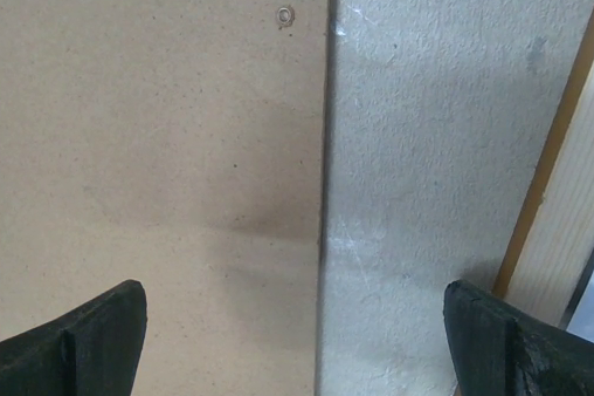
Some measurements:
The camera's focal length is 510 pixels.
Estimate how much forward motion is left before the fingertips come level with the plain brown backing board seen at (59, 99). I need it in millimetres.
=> 66 millimetres ahead.
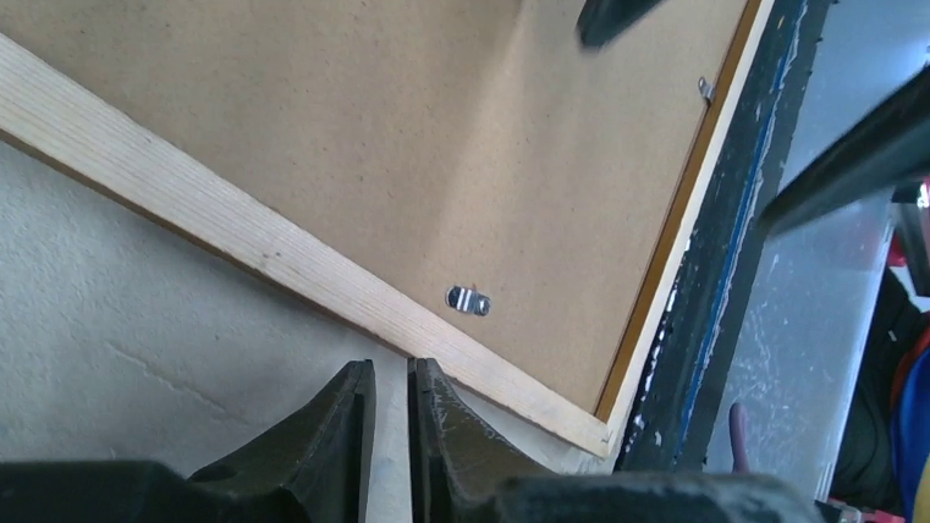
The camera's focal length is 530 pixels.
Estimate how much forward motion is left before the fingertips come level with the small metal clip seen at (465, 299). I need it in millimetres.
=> 38 millimetres ahead.
